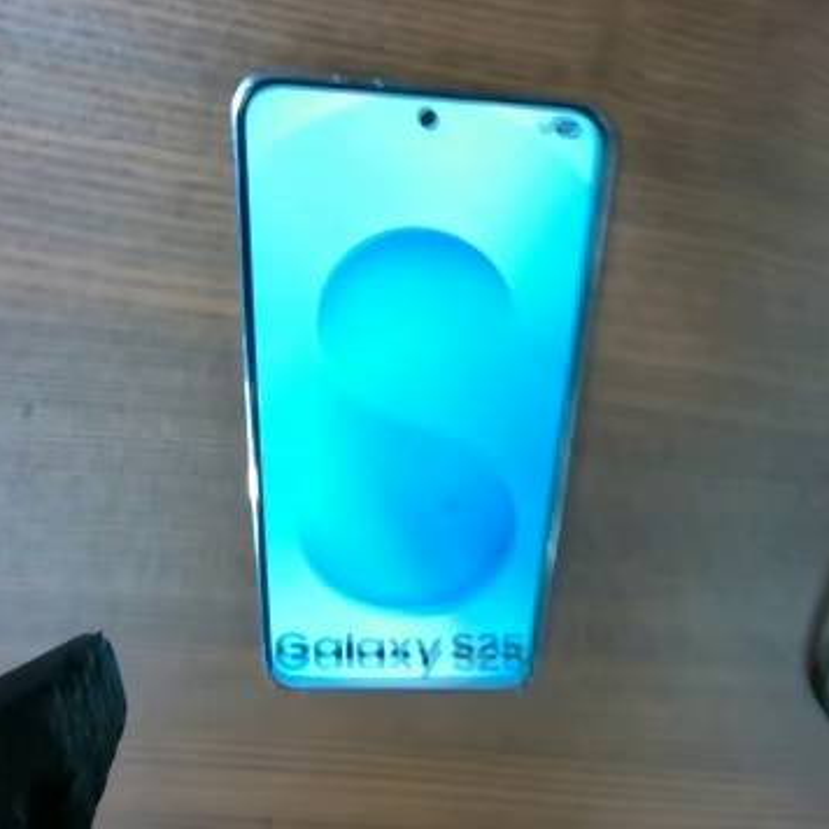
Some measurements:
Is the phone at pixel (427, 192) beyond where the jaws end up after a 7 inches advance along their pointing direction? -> No
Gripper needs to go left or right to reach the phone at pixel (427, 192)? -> Left
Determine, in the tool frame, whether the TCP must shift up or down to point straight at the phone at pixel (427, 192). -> Up
